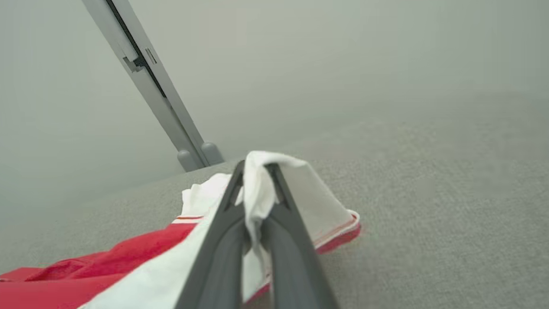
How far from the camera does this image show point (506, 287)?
0.726 ft

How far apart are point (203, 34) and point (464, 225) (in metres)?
0.535

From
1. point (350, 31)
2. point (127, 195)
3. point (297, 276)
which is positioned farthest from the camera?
point (350, 31)

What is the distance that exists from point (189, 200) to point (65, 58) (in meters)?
0.488

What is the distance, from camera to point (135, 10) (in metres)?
0.541

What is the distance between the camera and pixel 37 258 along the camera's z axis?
1.215ft

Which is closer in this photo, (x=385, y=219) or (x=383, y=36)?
(x=385, y=219)

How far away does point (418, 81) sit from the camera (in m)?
0.682

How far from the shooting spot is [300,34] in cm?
59.8

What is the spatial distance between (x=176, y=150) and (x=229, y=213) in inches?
28.01

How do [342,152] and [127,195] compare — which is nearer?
[342,152]

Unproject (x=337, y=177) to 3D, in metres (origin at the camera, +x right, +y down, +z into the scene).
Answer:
(0.072, 0.026, 0.349)

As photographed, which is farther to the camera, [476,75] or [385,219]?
[476,75]

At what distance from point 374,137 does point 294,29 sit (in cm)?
31.5

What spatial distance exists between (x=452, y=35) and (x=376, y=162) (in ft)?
1.485

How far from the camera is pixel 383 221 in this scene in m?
0.287

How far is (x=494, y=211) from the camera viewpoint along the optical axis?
0.269m

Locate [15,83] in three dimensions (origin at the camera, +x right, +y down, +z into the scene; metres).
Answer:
(-0.591, -0.161, 0.600)

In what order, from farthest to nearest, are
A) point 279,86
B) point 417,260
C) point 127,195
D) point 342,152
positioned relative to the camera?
point 279,86
point 127,195
point 342,152
point 417,260

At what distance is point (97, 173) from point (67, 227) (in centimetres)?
40.1

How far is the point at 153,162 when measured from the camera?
76.6 cm

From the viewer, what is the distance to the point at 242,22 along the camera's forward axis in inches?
22.61

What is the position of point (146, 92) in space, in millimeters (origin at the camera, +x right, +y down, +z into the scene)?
(-293, -144, 645)
